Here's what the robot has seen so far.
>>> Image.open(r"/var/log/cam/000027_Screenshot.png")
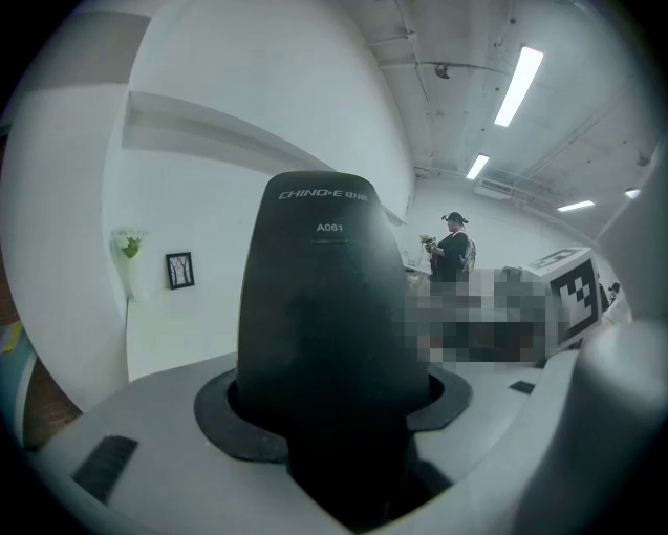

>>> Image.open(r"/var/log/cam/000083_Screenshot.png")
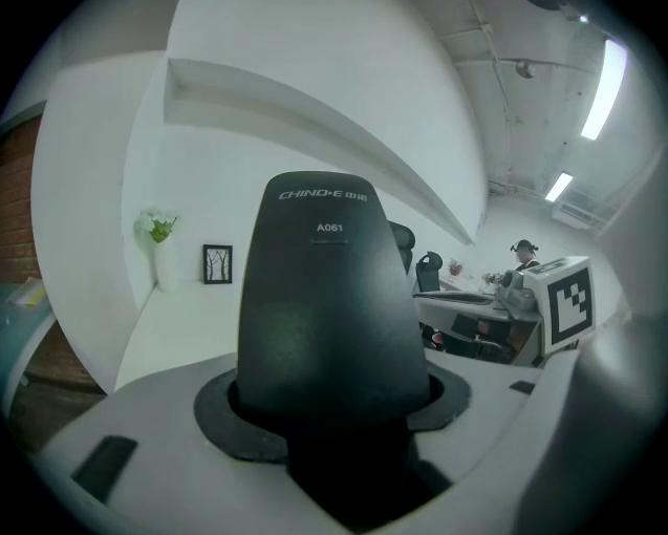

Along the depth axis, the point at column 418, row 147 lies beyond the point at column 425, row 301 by 1.9 ft.
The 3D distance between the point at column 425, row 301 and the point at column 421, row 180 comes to 3.5 ft.
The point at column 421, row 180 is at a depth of 2.9 ft.
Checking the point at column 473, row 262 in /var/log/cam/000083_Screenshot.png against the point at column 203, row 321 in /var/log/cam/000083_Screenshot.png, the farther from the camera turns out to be the point at column 473, row 262 in /var/log/cam/000083_Screenshot.png.
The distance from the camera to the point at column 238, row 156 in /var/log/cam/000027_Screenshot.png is 2.0 ft.
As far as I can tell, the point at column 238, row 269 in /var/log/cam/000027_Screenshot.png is 2.6 ft from the camera.
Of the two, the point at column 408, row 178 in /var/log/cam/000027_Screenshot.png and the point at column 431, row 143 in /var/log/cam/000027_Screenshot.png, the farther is the point at column 408, row 178 in /var/log/cam/000027_Screenshot.png.
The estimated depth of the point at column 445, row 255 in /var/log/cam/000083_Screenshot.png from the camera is 7.1 ft.
